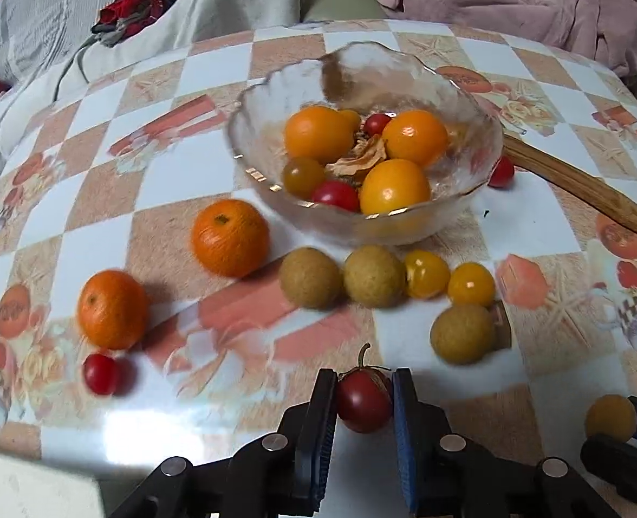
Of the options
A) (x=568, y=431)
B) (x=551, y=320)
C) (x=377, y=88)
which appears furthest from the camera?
(x=377, y=88)

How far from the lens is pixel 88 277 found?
16.8 centimetres

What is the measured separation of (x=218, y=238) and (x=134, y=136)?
0.167 metres

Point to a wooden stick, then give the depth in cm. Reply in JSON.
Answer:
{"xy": [628, 214], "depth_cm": 15.3}

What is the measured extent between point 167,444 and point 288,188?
133 millimetres

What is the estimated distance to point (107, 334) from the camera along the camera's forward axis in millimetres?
124

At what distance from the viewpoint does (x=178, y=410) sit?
0.424ft

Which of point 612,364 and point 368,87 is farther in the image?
point 368,87

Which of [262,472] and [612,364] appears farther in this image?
[612,364]

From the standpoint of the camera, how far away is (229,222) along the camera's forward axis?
140 millimetres

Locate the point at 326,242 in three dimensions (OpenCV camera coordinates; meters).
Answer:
(0.004, -0.008, 0.162)

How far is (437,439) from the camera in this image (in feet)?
0.244

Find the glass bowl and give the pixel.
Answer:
(275, 101)

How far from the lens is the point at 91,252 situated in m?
0.176

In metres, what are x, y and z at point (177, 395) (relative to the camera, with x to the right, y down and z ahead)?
(-0.066, 0.059, 0.133)

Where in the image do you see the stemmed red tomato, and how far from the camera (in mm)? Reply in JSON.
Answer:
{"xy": [363, 402], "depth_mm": 106}

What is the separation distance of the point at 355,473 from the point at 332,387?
0.141 ft

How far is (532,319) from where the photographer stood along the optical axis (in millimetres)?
136

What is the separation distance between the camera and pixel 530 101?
22.4 cm

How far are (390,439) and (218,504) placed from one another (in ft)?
0.257
